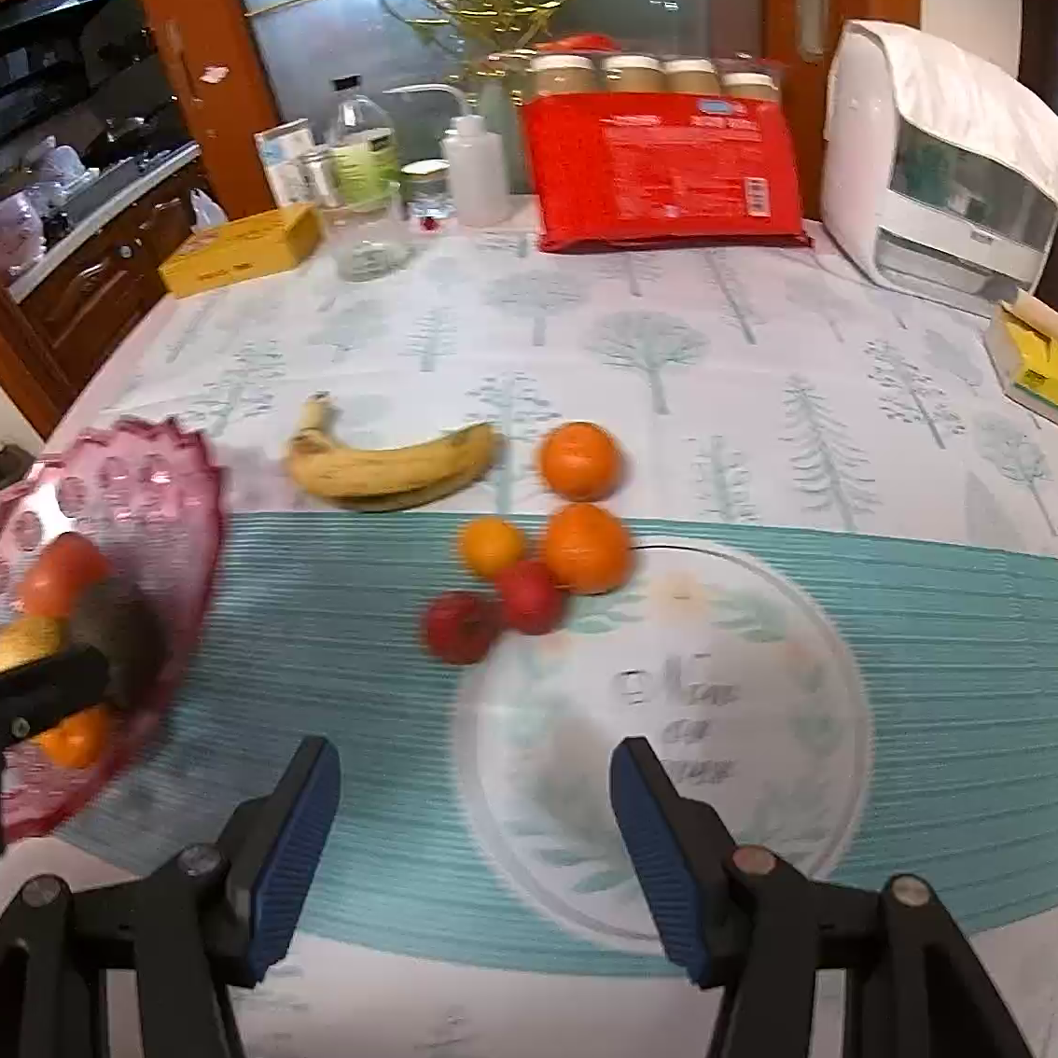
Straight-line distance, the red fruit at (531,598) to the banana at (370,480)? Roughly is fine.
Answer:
About 12cm.
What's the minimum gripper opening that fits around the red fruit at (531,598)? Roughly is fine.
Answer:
About 3cm.
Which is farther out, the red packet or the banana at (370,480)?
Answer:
The red packet.
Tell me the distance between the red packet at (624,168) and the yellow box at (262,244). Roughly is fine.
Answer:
About 39cm.
